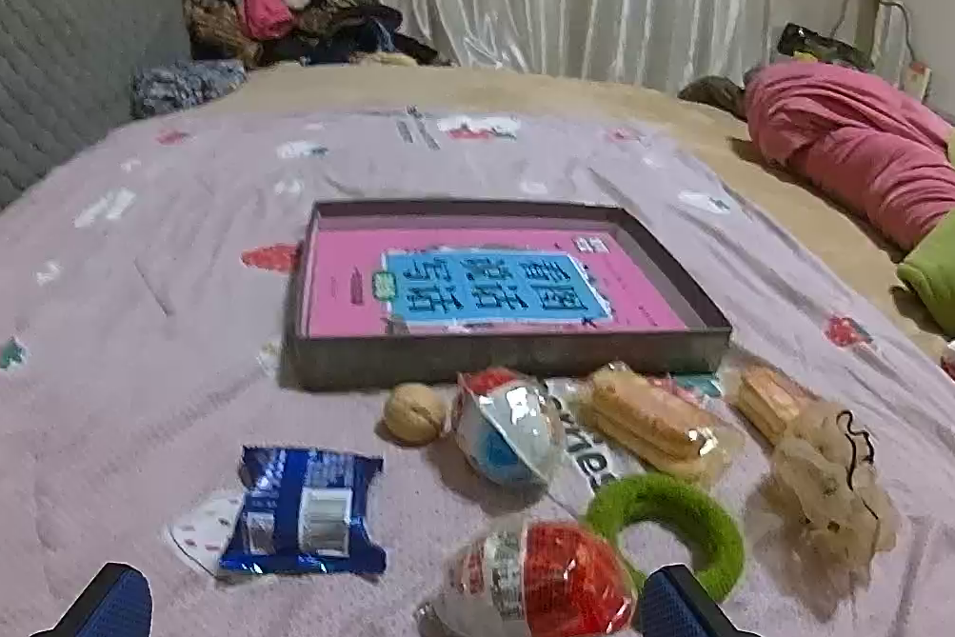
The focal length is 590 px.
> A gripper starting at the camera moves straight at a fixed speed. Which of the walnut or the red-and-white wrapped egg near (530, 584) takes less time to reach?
the red-and-white wrapped egg
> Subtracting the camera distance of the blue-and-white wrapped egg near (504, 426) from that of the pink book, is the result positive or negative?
positive
